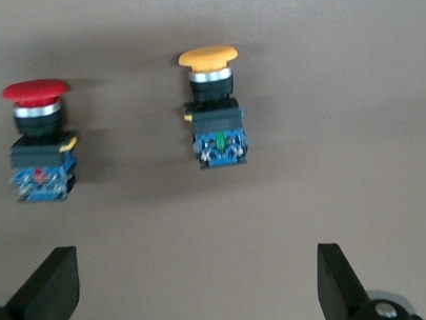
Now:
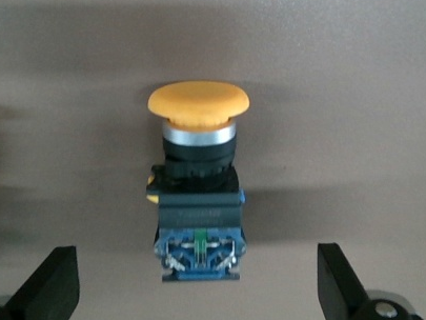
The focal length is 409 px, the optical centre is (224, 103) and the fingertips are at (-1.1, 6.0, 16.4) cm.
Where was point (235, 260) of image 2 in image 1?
[242, 151]
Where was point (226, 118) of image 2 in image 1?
[225, 62]
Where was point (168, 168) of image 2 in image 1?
[195, 98]
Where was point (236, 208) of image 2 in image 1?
[238, 117]
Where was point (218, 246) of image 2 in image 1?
[231, 143]
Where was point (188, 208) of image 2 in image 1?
[210, 120]
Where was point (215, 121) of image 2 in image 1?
[218, 65]
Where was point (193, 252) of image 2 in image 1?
[216, 147]
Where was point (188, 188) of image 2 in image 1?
[209, 108]
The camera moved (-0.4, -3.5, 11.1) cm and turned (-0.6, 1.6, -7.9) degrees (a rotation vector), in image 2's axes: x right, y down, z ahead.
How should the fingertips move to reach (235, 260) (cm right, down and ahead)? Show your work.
Same point in image 1: (242, 151)
Lens distortion: small
With the camera's turn undone = (242, 151) rotated by (0.6, -1.6, 7.9) degrees = (224, 148)
Parallax in y = 148 - 260 = -112 px
Pixels from centre = 148 - 103 = 45 px
Depth = (focal length · move down - pixels from centre · move ahead) / parallax = (409 · (-3.5) - 45 · 11.1) / (-112) = (-1431.5 - 499.5) / (-112) = -1931 / (-112) = 17.2 cm
Right of the camera = (x - centre x) · depth / focal length = (235 - 224) · 17.2 / 409 = 0.5 cm
Down from the camera = (y - centre y) · depth / focal length = (260 - 103) · 17.2 / 409 = 6.6 cm
From the fingertips = (right, down, depth) - fingertips = (0.5, 6.6, 17.2) - (-1.1, 6.0, 16.4) = (1.6, 0.6, 0.8) cm
Between the fingers? maybe
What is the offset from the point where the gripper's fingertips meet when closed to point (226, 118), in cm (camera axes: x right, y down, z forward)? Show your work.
Same point in image 1: (225, 62)
Lens distortion: small
With the camera's turn undone = (225, 62) rotated by (0.6, -1.6, 7.9) degrees = (220, 57)
Parallax in y = 57 - 118 = -61 px
Pixels from centre = 57 - 103 = -46 px
Depth = (focal length · move down - pixels from centre · move ahead) / parallax = (409 · (-3.5) - (-46) · 11.1) / (-61) = (-1431.5 - (-510.6)) / (-61) = -920.9 / (-61) = 15.1 cm
Right of the camera = (x - centre x) · depth / focal length = (226 - 224) · 15.1 / 409 = 0.1 cm
Down from the camera = (y - centre y) · depth / focal length = (118 - 103) · 15.1 / 409 = 0.6 cm
From the fingertips = (right, down, depth) - fingertips = (0.1, 0.6, 15.1) - (-1.1, 6.0, 16.4) = (1.2, -5.4, -1.3) cm
Between the fingers? no
